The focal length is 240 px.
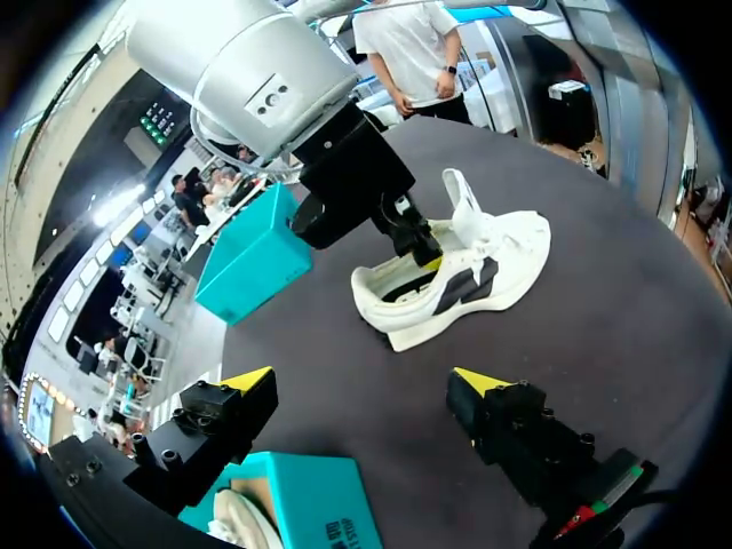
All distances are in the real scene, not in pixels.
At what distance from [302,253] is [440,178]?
0.37 m

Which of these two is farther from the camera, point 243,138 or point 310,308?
point 310,308

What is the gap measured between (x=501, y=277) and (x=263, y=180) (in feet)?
7.29

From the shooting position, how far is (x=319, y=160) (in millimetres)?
149

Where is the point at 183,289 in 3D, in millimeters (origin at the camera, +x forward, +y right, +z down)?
(4358, -4062, 217)

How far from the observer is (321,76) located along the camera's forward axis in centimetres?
10.0

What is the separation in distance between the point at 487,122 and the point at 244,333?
2304 mm

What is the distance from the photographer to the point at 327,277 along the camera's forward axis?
505 mm

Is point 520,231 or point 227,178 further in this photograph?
point 227,178

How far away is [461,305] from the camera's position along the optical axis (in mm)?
278

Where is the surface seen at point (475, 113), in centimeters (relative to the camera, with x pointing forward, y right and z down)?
(163.8, 100.9, -150.8)

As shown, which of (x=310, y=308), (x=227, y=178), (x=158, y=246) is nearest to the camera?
(x=310, y=308)

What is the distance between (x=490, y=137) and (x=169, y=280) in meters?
6.24

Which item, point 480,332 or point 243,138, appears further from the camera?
point 480,332

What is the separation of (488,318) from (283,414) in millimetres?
354

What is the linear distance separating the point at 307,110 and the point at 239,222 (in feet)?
2.59

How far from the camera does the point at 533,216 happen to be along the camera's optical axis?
0.26 m

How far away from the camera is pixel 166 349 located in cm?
315.7

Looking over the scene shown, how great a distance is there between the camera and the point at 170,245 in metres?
4.46

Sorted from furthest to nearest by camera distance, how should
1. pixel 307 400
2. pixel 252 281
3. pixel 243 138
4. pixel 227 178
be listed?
pixel 227 178 > pixel 252 281 > pixel 307 400 > pixel 243 138

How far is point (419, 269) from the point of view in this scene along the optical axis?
12.56 inches

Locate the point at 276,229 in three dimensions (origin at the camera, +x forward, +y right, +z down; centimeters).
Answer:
(47.9, -18.4, -10.7)

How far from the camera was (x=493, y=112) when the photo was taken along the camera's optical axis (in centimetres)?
143.4
